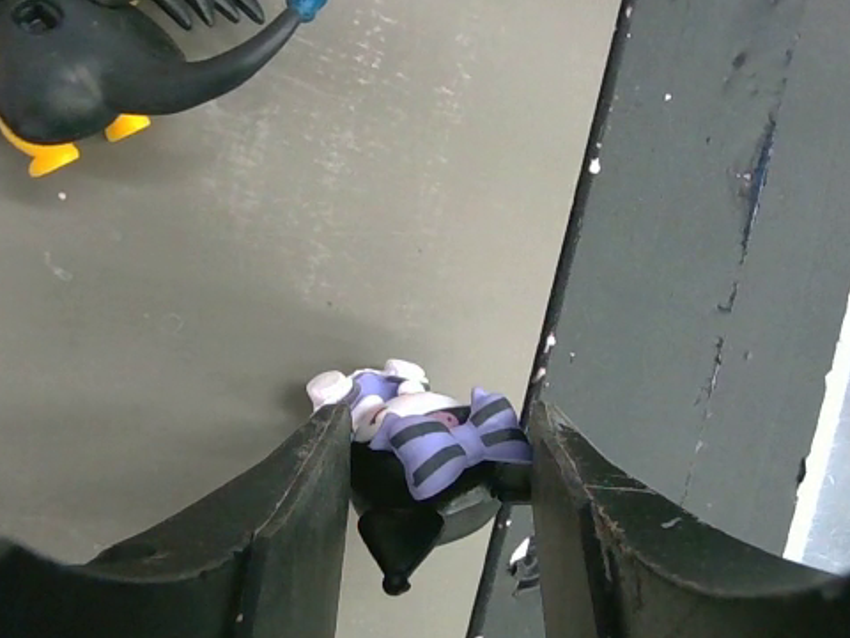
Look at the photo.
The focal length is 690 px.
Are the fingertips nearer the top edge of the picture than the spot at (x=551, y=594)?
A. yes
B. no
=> A
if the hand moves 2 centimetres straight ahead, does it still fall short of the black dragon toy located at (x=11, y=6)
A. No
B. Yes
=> B
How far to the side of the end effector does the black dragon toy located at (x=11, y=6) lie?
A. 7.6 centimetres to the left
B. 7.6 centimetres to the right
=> A
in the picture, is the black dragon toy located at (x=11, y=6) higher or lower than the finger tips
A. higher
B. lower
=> A
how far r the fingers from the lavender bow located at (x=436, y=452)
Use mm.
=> 17 millimetres
